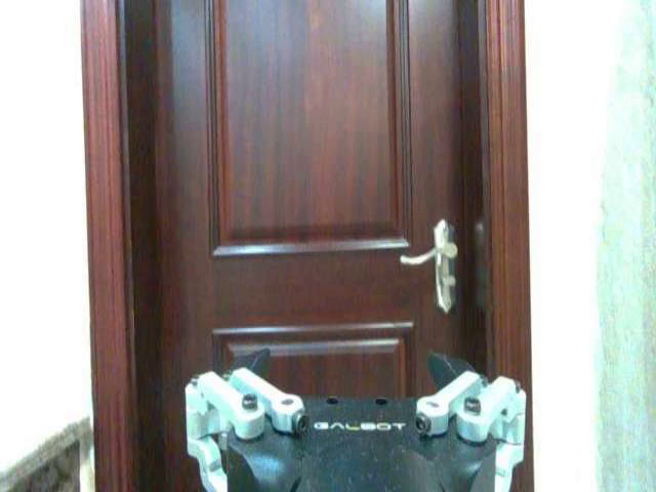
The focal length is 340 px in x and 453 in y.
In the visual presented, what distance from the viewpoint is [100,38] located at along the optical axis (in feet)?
2.078

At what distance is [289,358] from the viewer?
0.727m

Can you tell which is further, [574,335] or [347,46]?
[347,46]

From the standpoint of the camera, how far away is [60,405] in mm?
620

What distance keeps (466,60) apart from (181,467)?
0.891 metres

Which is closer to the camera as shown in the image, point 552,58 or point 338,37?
point 552,58

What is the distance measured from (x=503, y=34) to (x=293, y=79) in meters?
0.412

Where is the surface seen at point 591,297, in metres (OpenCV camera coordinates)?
(0.471, 0.071, 0.610)

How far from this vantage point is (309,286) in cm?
72.5

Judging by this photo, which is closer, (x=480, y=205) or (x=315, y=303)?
(x=480, y=205)

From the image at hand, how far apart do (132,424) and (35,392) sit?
0.593ft

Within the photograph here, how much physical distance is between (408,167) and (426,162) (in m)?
0.040

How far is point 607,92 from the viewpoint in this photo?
61.3 centimetres

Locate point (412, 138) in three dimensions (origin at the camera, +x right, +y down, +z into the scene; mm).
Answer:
(167, -173, 718)

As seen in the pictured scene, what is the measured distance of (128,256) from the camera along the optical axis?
0.636 metres

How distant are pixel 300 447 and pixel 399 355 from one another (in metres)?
0.629

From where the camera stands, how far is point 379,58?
0.719 metres

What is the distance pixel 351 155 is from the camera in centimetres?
72.3

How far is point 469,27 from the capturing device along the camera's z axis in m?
0.671

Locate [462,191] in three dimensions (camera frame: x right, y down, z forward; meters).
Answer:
(0.270, -0.087, 0.704)

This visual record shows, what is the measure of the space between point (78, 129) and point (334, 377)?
25.18 inches
